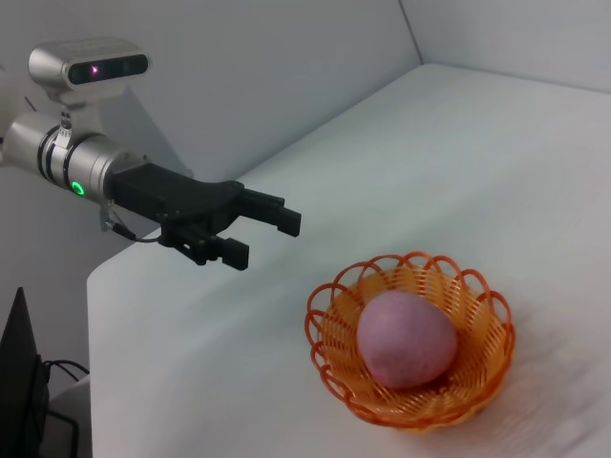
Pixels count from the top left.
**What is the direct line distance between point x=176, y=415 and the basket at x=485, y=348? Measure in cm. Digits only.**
26.2

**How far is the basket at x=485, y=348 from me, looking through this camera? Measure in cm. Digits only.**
38.0

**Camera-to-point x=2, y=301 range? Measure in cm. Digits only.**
94.1

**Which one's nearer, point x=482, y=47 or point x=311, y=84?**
point x=482, y=47

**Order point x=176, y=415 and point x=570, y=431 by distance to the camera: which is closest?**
point x=570, y=431

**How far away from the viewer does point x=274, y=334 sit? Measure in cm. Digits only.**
51.4

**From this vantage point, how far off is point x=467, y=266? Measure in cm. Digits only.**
46.8

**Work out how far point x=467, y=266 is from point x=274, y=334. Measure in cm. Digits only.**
17.7

